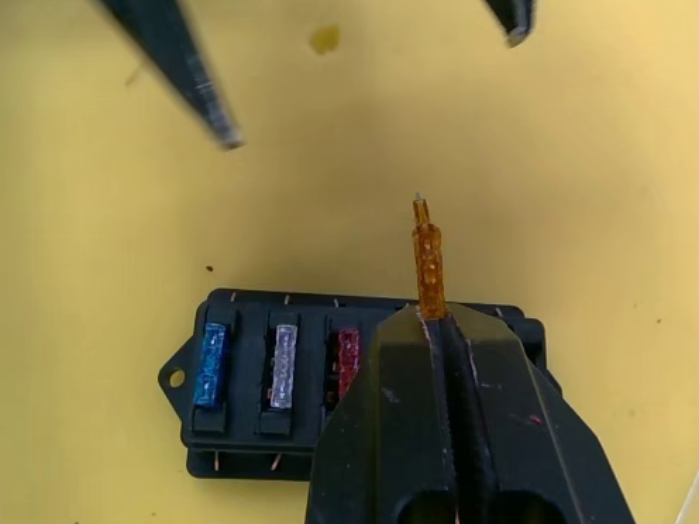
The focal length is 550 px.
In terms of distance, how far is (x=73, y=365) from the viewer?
15.7 centimetres

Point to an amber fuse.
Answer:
[426,261]

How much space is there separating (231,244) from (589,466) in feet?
0.43

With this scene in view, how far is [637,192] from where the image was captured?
0.19m

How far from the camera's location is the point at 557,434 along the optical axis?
63 mm

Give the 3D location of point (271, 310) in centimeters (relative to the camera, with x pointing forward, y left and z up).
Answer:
(14.5, 2.0, -1.3)

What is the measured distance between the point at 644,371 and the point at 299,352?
0.354ft

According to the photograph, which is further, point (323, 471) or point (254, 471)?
point (254, 471)

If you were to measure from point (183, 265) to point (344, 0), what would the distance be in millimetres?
115

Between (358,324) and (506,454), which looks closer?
(506,454)

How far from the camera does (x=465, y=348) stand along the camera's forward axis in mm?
74

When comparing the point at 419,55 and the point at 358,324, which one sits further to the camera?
the point at 419,55

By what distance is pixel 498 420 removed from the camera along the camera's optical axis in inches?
2.50

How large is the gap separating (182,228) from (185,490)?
0.07 metres

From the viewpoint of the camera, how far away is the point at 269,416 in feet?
0.44

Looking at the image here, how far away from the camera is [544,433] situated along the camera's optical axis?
0.204ft

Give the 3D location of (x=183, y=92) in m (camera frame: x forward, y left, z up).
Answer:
(0.100, 0.029, 0.030)

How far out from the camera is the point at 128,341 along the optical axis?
16.1 cm

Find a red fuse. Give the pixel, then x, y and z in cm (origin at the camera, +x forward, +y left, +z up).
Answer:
(345, 359), at (14.1, 0.1, -2.5)
